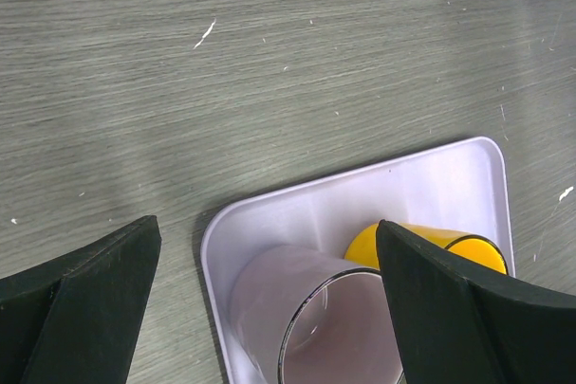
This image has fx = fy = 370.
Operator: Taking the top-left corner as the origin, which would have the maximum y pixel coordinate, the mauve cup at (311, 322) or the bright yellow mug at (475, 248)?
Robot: the mauve cup
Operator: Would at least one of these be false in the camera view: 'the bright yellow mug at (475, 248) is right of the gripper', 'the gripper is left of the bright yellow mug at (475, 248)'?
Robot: no
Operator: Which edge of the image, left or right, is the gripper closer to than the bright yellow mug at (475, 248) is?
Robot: left
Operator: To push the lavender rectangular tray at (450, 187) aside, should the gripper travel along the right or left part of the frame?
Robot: right
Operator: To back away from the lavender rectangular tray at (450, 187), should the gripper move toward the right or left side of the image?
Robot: left
